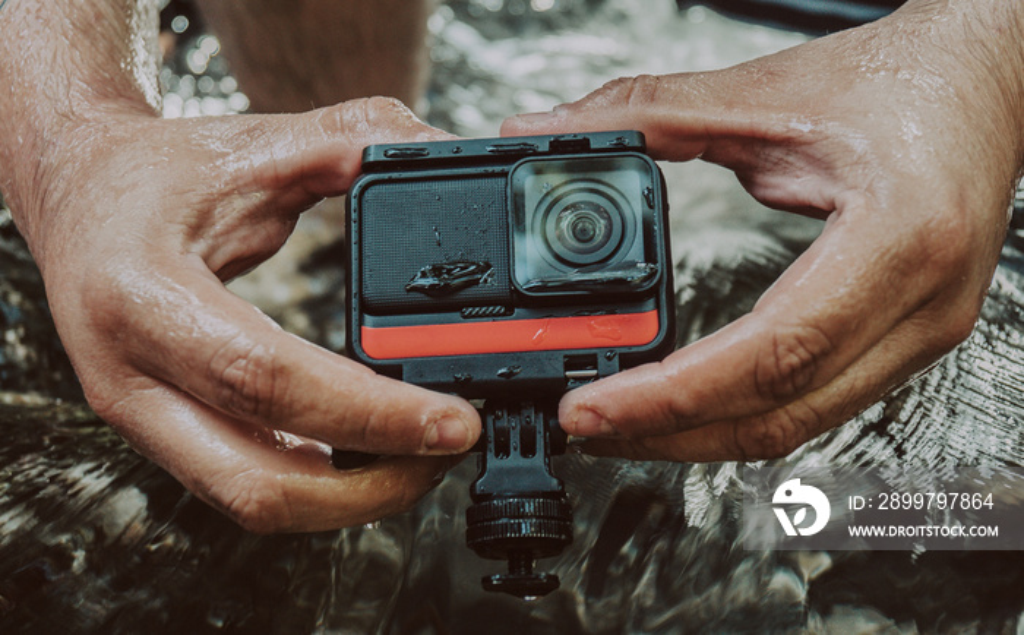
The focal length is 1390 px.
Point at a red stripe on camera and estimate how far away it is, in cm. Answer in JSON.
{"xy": [512, 337], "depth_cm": 32.8}
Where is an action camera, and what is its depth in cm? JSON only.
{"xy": [509, 299], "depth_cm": 33.1}
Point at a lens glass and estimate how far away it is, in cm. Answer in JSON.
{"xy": [580, 223], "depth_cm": 33.4}
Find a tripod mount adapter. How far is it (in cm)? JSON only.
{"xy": [520, 496], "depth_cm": 32.4}
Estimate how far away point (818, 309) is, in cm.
31.5
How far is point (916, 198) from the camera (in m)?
0.322
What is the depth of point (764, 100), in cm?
34.4
